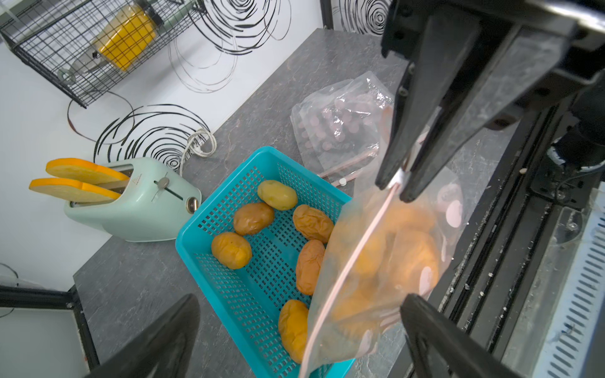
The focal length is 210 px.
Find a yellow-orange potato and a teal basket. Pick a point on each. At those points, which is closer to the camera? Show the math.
Yellow-orange potato: at (255, 215), depth ≈ 44.0 cm
Teal basket: at (246, 294), depth ≈ 39.9 cm
Compare the depths: 39.9 < 44.0
Closer: teal basket
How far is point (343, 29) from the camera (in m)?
0.846
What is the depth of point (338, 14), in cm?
81.6
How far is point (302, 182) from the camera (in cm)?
42.2
